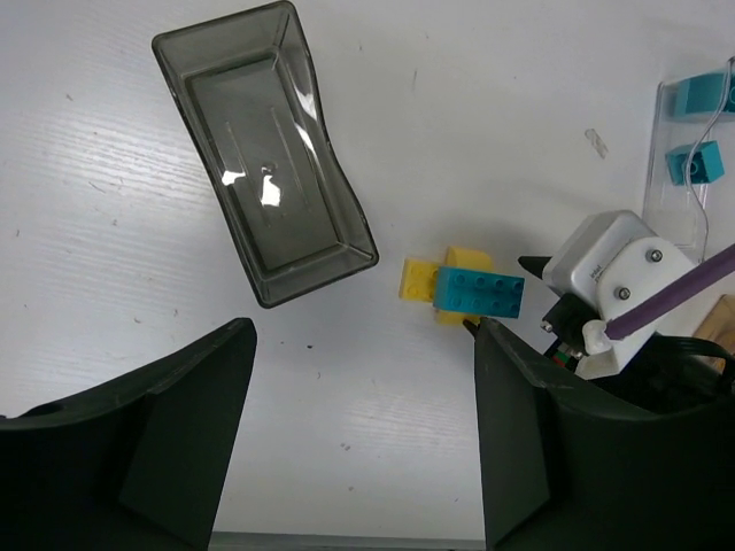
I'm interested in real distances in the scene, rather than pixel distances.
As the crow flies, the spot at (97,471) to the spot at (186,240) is 10.4 inches.
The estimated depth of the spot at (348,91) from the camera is 12.8 inches.
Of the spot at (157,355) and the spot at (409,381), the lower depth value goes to the spot at (157,355).
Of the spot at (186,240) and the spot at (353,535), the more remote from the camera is the spot at (353,535).
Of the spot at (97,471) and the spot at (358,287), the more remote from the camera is the spot at (358,287).
